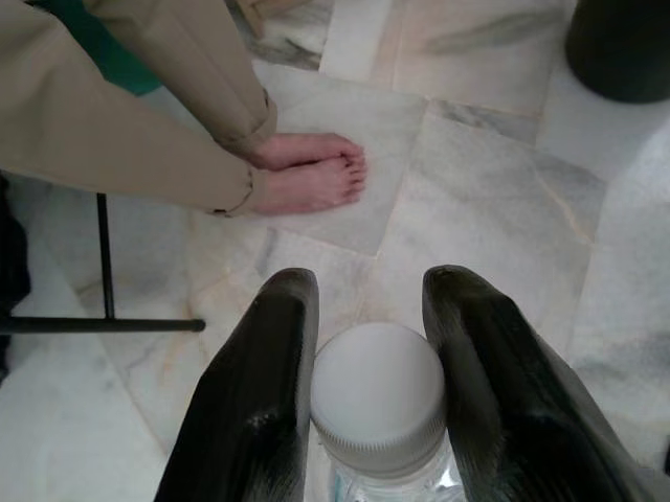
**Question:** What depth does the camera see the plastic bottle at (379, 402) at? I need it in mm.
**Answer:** ~77 mm

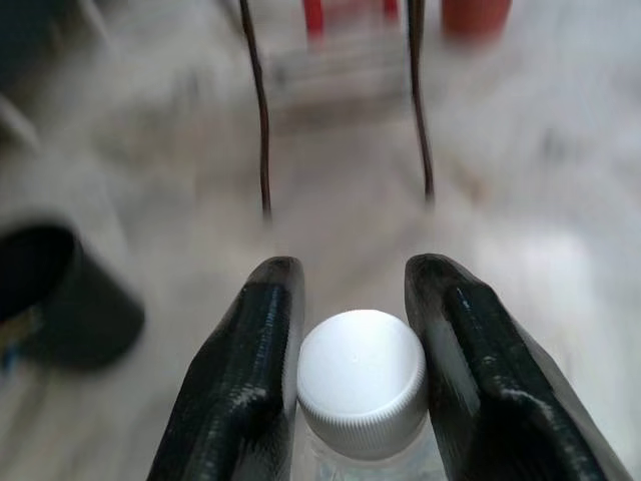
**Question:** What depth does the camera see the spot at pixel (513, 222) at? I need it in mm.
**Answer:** ~975 mm

